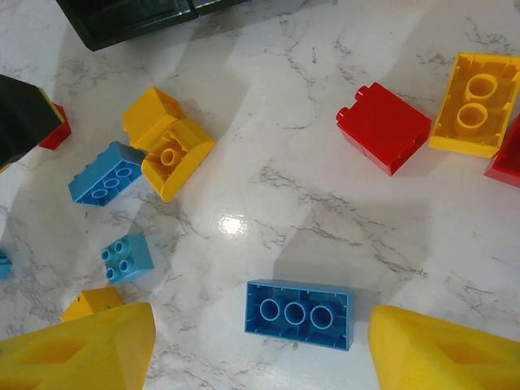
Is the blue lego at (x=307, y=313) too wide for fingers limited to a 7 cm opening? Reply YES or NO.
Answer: NO
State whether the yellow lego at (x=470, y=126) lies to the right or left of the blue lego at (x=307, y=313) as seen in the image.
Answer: Right
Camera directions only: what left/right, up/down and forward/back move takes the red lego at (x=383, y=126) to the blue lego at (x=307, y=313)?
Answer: Left by 3.9 cm; down by 10.6 cm; forward by 1.4 cm
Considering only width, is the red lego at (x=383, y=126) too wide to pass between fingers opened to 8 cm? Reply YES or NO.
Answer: NO
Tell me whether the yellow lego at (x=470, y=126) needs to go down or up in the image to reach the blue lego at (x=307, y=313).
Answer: Down
